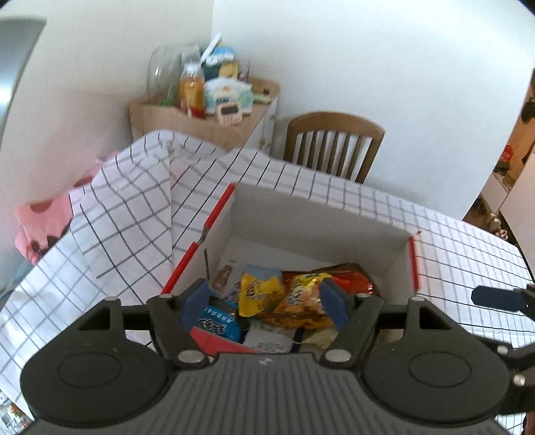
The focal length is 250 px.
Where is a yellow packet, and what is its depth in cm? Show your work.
Pixel: (259, 296)
Edge pixels: (239, 294), (282, 298)
Apparent size = √((282 - 239)² + (298 - 294)²) = 43 px
Actual size ≈ 5.2 cm
Depth = focal length · actual size / apparent size = 250 · 5.2 / 43 = 30.2 cm
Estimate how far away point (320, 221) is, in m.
0.355
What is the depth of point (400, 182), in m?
1.190
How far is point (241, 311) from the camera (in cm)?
28.1
